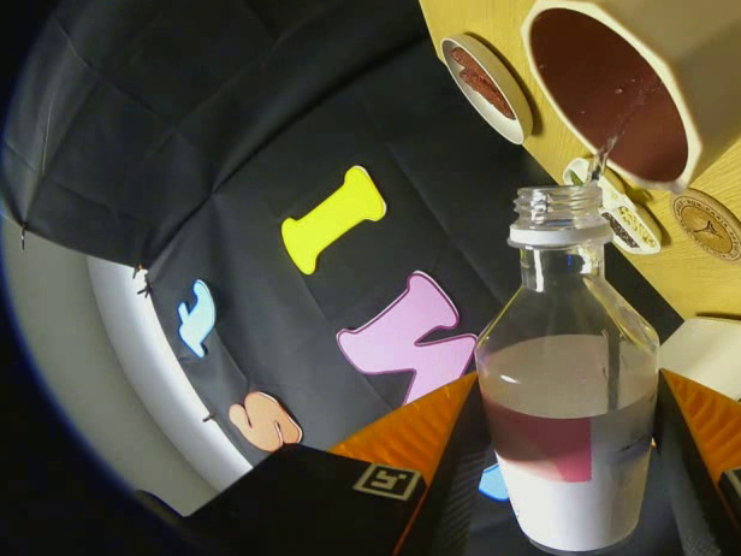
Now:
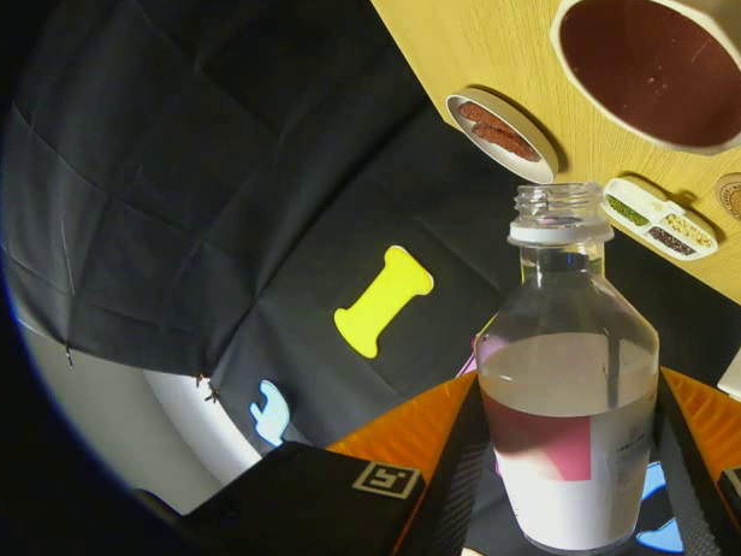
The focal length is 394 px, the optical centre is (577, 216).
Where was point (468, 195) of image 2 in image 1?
[443, 137]
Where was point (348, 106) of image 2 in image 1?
[351, 24]
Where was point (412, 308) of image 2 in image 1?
[358, 231]
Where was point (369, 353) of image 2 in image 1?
[307, 269]
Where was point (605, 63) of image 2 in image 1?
[574, 65]
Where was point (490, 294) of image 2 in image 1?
[437, 232]
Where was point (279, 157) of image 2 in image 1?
[271, 62]
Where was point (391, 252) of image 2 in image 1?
[352, 171]
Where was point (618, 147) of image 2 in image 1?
hidden
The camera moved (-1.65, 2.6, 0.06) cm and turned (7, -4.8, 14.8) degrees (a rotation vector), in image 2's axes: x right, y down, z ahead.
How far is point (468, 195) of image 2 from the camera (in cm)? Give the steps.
Same point in image 1: (443, 137)
Lens distortion: too large to triangulate
Depth ~ 86.0 cm
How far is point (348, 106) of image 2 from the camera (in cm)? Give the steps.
Same point in image 1: (351, 24)
Lens distortion: too large to triangulate
Depth ~ 85.2 cm
